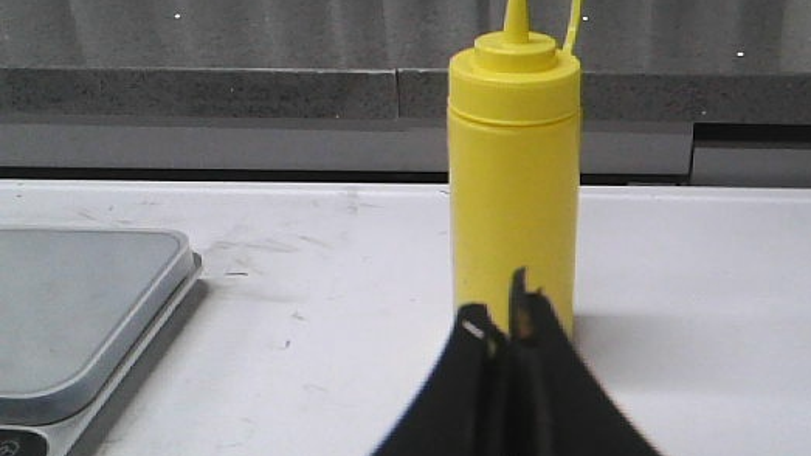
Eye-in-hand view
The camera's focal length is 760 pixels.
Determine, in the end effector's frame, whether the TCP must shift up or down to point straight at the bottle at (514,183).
Down
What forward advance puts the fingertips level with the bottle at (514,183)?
8.3 inches
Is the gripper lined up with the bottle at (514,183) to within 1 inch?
No
